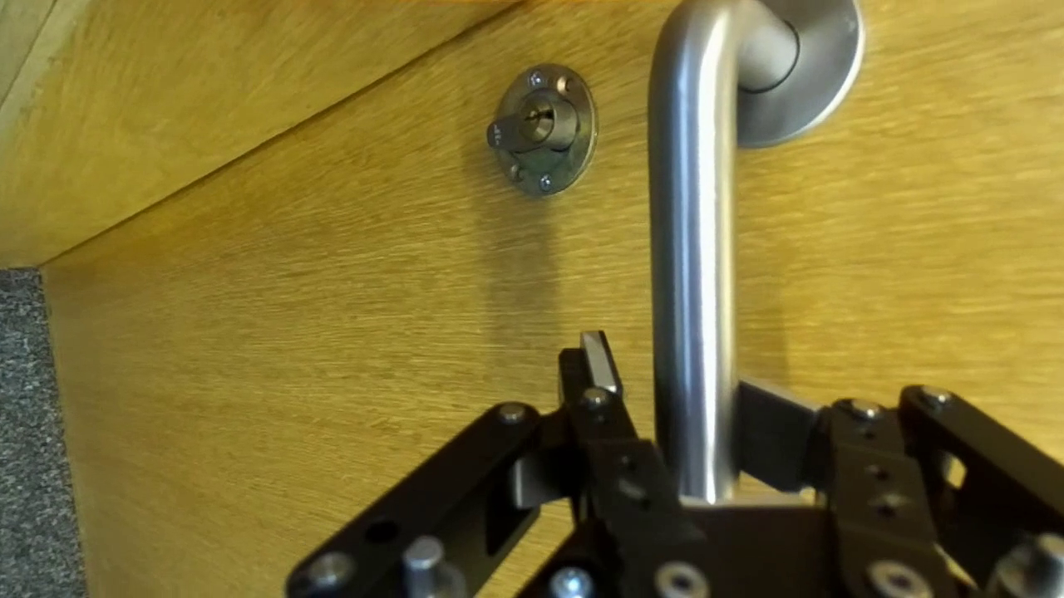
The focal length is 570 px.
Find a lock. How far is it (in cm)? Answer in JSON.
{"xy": [544, 125], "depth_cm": 19.7}
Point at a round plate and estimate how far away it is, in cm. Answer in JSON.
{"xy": [781, 110], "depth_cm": 16.1}
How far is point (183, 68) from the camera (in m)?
0.236
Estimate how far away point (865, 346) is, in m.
0.157
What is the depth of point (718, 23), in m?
0.124
